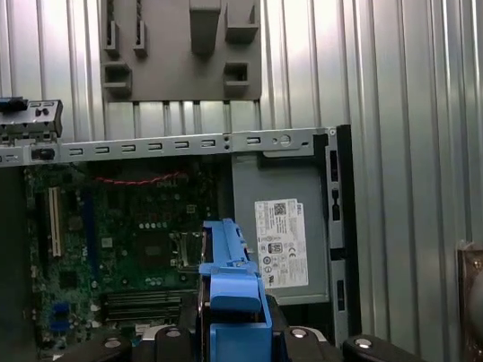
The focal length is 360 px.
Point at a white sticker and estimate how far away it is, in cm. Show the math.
Position in the image: (280, 219)
Edges: (278, 199), (284, 287)
Size in the image = sqrt((284 - 278)**2 + (287 - 199)**2) = 88 px
Actual size ~ 7.8 cm
Distance from the camera = focal length * actual size / size in the image = 360 * 7.8 / 88 = 31.9 cm
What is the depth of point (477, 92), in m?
0.475
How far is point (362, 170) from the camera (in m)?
0.473
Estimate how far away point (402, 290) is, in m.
0.475
